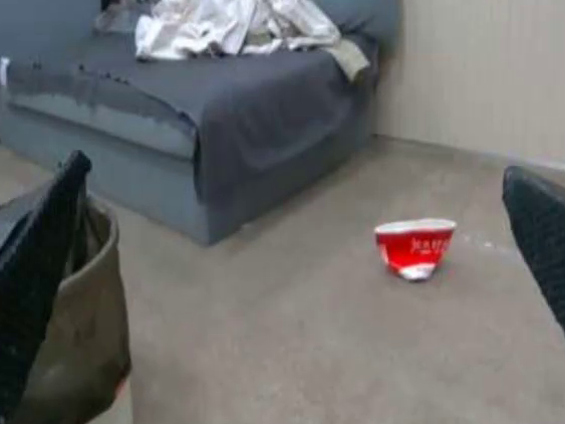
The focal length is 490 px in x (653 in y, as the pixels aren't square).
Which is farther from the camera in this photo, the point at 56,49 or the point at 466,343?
the point at 56,49

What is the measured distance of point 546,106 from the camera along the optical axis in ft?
4.33

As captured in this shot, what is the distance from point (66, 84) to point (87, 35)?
26.89 inches

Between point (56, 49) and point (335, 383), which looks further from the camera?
point (56, 49)

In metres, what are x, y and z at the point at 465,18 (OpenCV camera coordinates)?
(0.512, -0.409, 1.388)

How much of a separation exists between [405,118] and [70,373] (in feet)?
4.09

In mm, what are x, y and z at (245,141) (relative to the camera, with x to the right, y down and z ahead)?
(-88, -121, 1116)

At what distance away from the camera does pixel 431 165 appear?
4.694 ft

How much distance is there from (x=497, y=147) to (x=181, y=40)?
935 mm

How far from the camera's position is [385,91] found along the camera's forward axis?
160.2 cm

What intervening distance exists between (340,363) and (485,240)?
1.509ft

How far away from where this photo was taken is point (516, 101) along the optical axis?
53.72 inches

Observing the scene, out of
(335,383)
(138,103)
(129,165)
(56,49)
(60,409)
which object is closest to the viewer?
(60,409)

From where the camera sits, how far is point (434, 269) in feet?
3.32

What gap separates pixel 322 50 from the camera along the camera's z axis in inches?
52.95

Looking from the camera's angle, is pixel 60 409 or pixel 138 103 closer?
pixel 60 409

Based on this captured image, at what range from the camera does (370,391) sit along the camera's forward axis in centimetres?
76.4

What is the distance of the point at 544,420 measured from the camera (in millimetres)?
698

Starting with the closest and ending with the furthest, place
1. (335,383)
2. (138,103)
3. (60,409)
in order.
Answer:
1. (60,409)
2. (335,383)
3. (138,103)

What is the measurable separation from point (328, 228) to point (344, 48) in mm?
419

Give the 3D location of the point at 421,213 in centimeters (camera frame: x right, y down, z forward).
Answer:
(33.5, 0.3, 120.5)

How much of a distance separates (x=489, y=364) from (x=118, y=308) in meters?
0.57

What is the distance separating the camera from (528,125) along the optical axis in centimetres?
136.0
